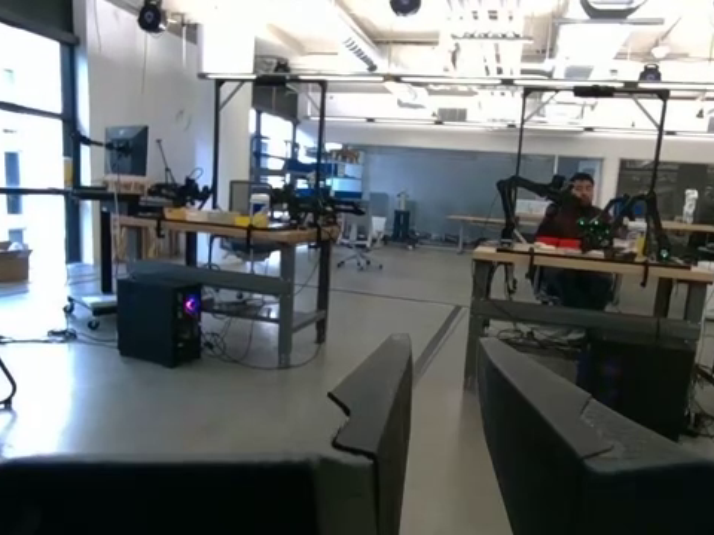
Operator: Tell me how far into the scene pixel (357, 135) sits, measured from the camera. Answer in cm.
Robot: 407.0 centimetres.
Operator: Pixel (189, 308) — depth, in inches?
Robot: 78.2 inches.
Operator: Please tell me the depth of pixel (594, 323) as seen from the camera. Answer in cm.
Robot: 93.0 centimetres.
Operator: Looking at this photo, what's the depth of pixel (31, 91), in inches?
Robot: 148.1 inches.
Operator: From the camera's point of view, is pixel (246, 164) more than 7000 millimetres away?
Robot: No.
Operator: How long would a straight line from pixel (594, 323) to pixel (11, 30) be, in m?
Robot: 4.365 metres.
